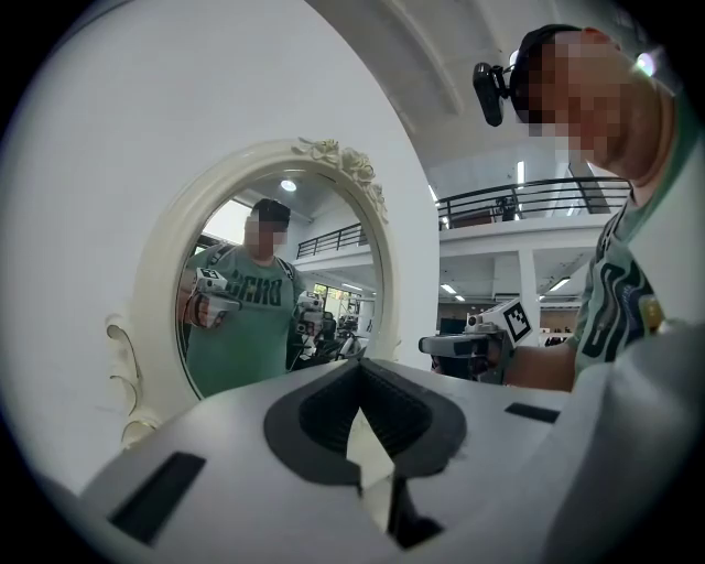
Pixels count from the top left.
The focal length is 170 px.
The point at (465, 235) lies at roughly 2421 mm from the camera.
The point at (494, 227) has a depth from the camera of 2105 mm.
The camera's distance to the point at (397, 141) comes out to 610 mm.
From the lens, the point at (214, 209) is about 171 mm away.
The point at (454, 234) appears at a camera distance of 2571 mm.
